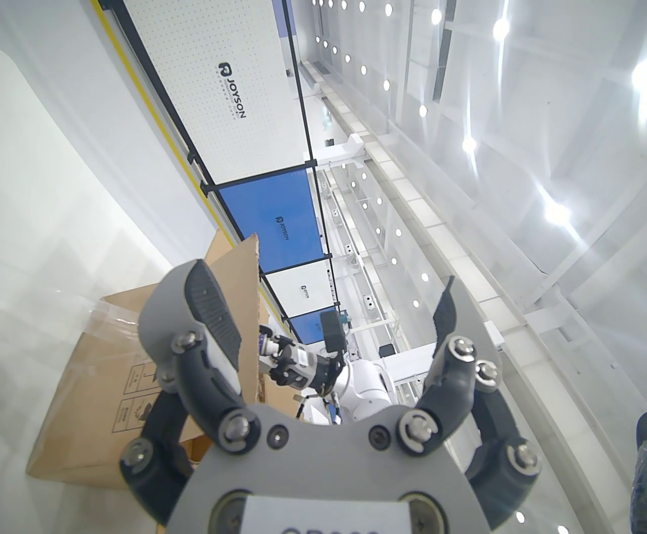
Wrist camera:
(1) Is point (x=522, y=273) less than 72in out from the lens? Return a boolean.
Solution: false
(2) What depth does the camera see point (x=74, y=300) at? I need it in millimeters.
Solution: 314mm
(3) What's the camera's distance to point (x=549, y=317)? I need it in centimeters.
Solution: 427.7cm
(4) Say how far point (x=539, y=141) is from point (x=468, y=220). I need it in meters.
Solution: 1.990m
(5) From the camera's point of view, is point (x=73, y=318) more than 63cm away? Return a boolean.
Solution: false
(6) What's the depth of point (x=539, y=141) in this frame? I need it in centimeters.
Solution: 368.5cm
